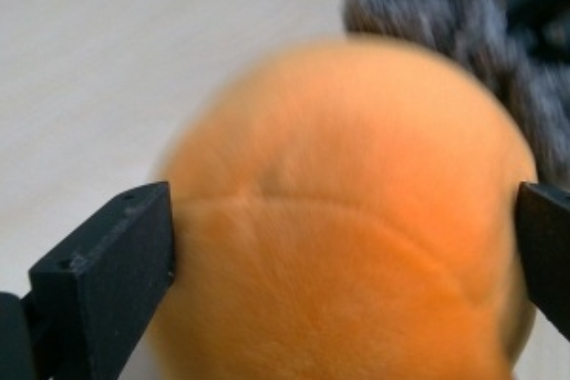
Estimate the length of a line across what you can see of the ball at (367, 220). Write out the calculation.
True span ≈ 7.5 cm
Opposite edges: (175, 220), (512, 220)
Span in pixels = 512 − 175 = 337 px
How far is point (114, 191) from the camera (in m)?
0.192
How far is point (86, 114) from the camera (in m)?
0.221
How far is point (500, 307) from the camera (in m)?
0.085
